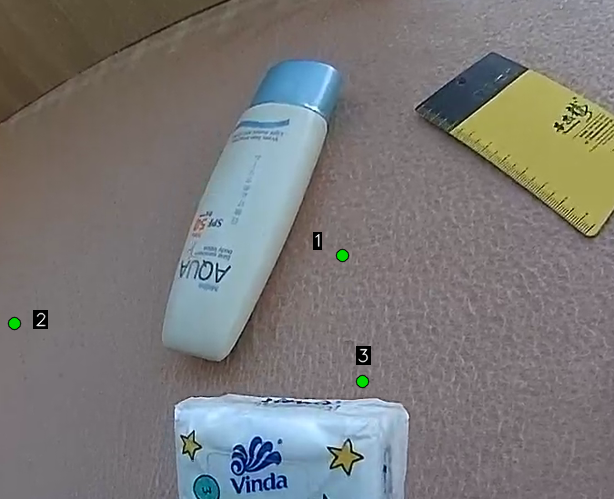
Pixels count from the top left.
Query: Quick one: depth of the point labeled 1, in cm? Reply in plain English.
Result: Close to 22.0 cm.
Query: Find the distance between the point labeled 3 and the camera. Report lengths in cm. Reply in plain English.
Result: I'd say 18.8 cm.
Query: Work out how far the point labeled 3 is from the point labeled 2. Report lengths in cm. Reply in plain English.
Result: Looks like 25.6 cm.
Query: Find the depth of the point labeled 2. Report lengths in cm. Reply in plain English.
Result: The camera is 33.3 cm from the point labeled 2.
